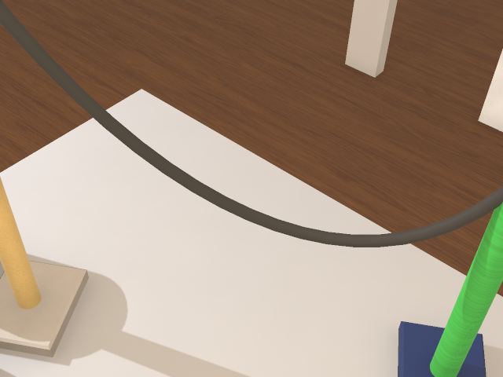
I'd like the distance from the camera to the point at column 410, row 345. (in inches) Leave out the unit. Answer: 19.9
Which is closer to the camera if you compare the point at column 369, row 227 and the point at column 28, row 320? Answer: point at column 28, row 320
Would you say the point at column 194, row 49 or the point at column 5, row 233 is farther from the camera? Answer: point at column 194, row 49
